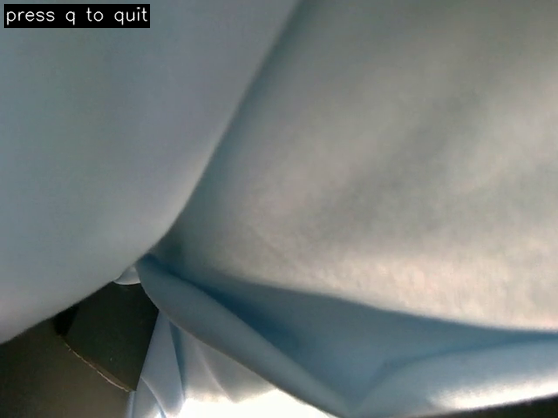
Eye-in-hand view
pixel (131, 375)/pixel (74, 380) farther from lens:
pixel (131, 375)
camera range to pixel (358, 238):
9.5 cm
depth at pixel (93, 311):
9.0 cm
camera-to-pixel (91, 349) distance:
8.9 cm
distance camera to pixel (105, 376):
9.6 cm
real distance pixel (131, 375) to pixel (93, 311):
3.4 cm
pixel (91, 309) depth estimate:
8.9 cm
